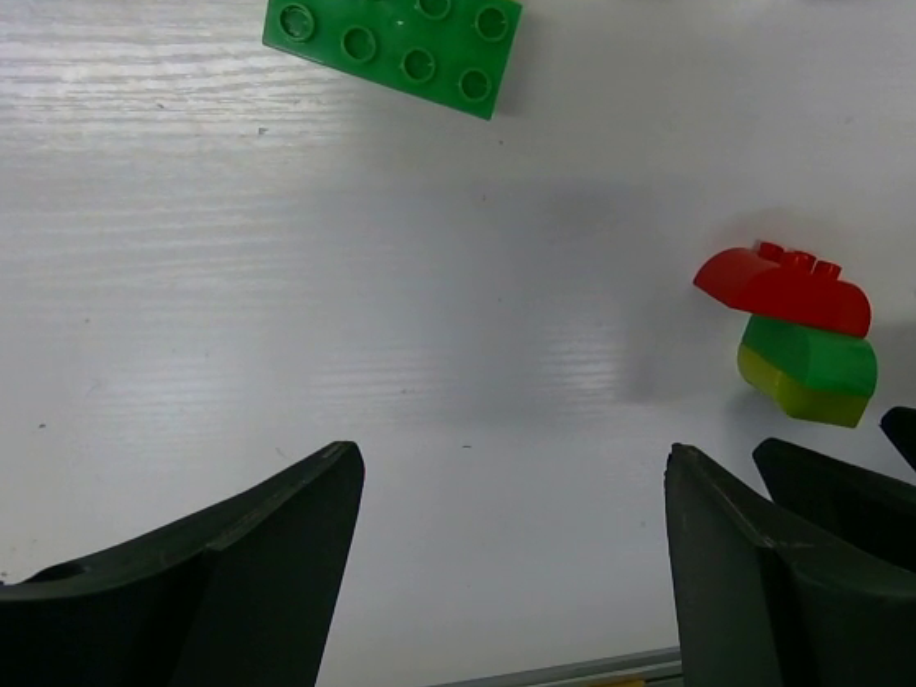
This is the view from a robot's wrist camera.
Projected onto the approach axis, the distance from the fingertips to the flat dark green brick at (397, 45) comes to 10 cm.
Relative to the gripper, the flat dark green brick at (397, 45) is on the left.
